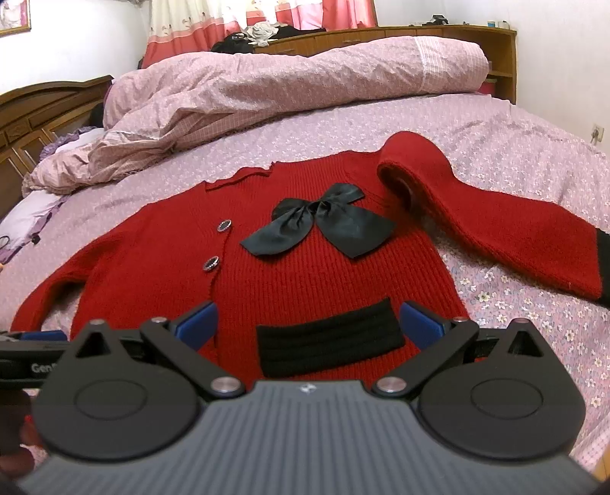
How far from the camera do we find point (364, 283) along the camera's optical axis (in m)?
0.25

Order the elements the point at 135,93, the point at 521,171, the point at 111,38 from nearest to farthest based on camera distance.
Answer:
1. the point at 521,171
2. the point at 135,93
3. the point at 111,38

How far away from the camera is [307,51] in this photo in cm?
209.0

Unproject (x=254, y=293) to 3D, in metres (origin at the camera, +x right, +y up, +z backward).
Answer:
(-0.051, -0.057, -0.261)

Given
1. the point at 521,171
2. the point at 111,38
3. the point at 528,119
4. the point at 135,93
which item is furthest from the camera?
the point at 111,38

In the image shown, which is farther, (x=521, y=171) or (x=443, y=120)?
(x=443, y=120)

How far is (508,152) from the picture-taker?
0.38 m

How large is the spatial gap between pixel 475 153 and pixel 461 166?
0.06 m

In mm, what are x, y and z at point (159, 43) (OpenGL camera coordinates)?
(-1436, 1823, -1979)

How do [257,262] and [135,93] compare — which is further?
[135,93]

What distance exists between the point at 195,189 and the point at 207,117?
356 millimetres

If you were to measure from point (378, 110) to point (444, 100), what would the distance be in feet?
0.73

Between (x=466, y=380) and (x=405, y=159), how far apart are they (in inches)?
9.95

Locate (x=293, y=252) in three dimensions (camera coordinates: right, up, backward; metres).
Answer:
(-0.017, -0.020, -0.295)

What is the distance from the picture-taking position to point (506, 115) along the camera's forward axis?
19.27 inches

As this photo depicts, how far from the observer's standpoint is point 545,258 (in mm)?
206

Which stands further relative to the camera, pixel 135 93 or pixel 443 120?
pixel 135 93

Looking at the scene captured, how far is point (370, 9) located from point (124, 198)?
2.83 meters

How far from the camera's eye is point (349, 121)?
640mm

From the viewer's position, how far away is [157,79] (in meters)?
1.06

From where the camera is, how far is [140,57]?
205.3 cm

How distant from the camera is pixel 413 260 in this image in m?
0.25

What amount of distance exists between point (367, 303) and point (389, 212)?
0.12 metres
